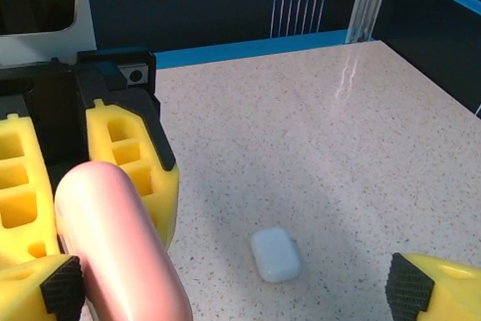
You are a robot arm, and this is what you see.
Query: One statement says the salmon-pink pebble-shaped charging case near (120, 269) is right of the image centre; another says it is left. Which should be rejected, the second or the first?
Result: the first
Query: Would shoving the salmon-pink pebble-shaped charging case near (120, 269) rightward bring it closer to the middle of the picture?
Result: yes
